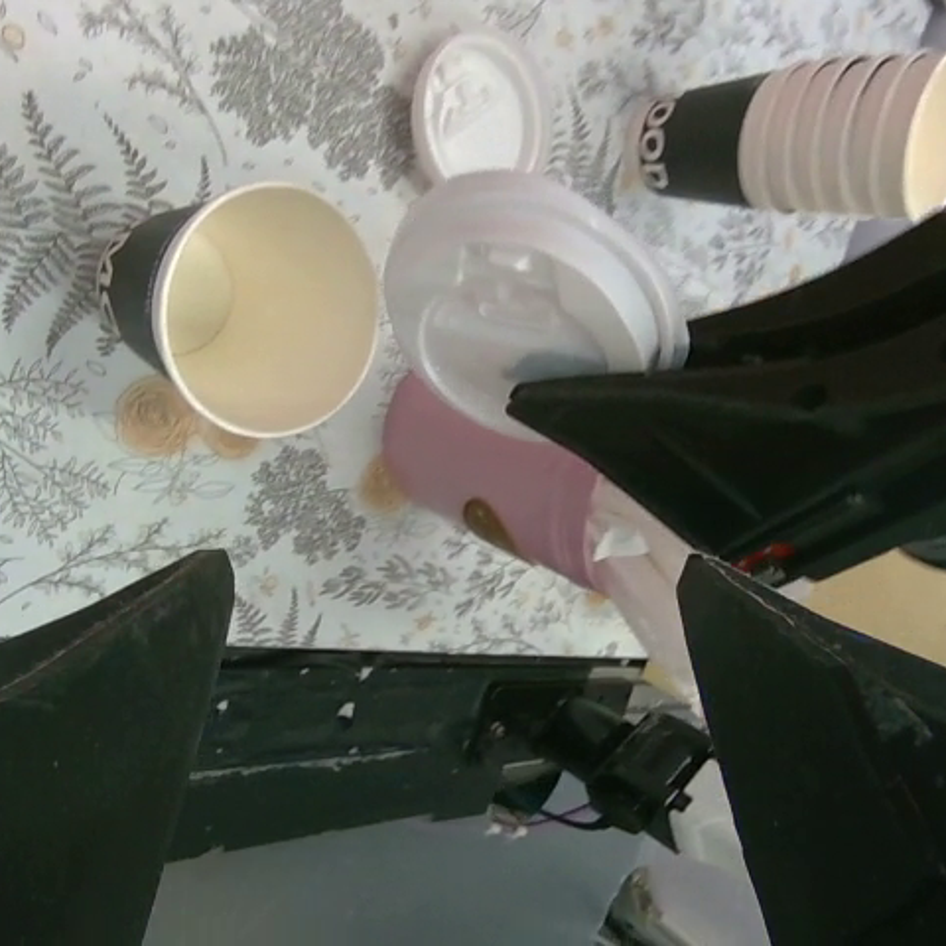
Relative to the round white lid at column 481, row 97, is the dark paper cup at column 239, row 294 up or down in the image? down
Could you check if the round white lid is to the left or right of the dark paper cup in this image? right
